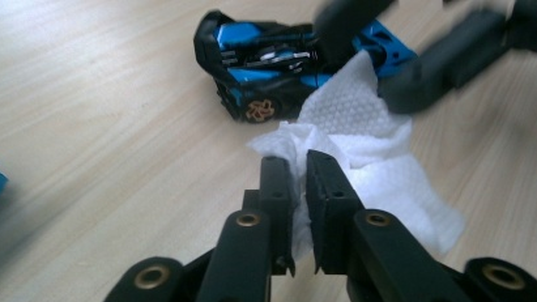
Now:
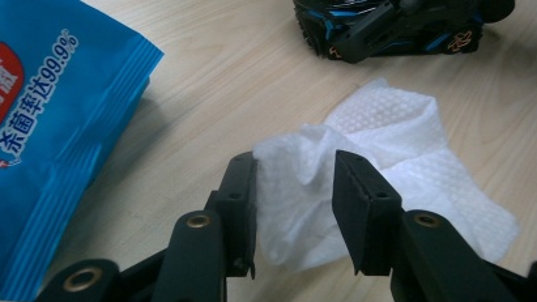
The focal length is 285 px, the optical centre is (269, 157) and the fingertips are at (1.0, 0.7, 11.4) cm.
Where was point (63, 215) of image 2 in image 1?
out of view
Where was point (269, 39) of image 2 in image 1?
[179, 101]
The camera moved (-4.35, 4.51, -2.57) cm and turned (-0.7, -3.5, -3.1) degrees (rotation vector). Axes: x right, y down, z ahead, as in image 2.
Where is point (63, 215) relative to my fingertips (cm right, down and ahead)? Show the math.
Match in image 1: out of view, so can't triangulate
Depth by eye ~ 10.0 cm
Right of the camera = (x - centre x) * depth / focal length = (63 - 269) * 10.0 / 285 = -7.2 cm
Down from the camera = (y - centre y) * depth / focal length = (215 - 157) * 10.0 / 285 = 2.0 cm
Offset = (right, down, depth) - fingertips = (-7.2, 2.0, 10.0) - (1.0, 0.7, 11.4) = (-8.2, 1.3, -1.4) cm
Would the fingertips close on that exact spot? no
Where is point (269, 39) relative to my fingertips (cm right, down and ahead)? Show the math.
Match in image 1: (179, 101)
Lens distortion: small
Without the rotation = (179, 101) rotated by (0.7, 3.5, 3.1) degrees = (201, 94)
Parallax in x = 201 - 269 = -68 px
Pixels from centre = 201 - 269 = -68 px
Depth = (focal length * move right - pixels from centre * move ahead) / parallax = (285 * (-4.35) - (-68) * (-2.57)) / (-68) = (-1239.75 - 174.76) / (-68) = -1414.51 / (-68) = 20.8 cm
Right of the camera = (x - centre x) * depth / focal length = (269 - 269) * 20.8 / 285 = 0.0 cm
Down from the camera = (y - centre y) * depth / focal length = (39 - 157) * 20.8 / 285 = -8.6 cm
Offset = (right, down, depth) - fingertips = (0.0, -8.6, 20.8) - (1.0, 0.7, 11.4) = (-1.0, -9.3, 9.4) cm
Would the fingertips close on that exact spot? no
